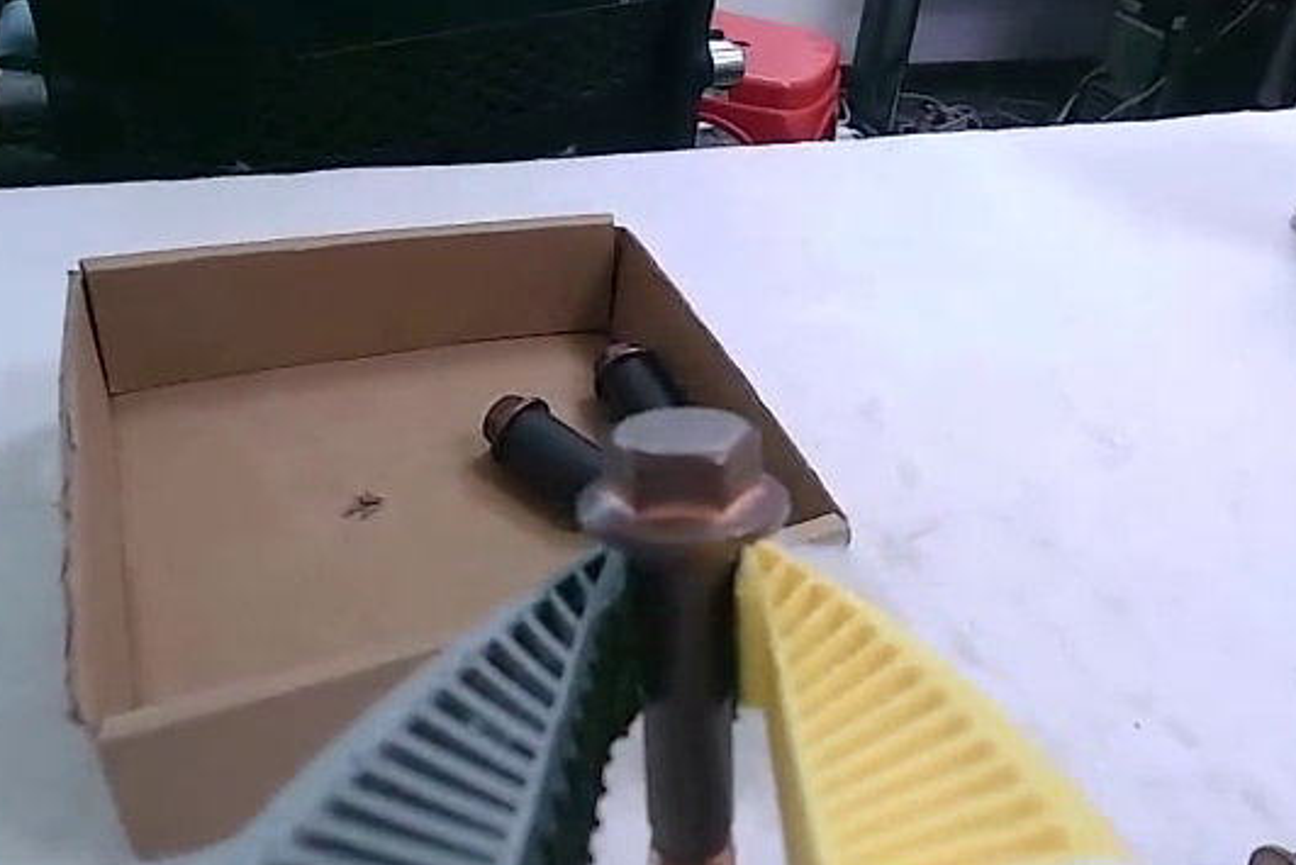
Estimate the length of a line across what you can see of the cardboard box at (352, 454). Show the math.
Real size ≈ 17.1 cm
Edge pixels: (66, 591), (682, 298)
Apparent size = √((682 - 66)² + (591 - 298)²) = 682 px
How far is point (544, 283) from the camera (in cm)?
34.9
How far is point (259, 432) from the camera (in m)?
0.302
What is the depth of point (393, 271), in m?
0.325
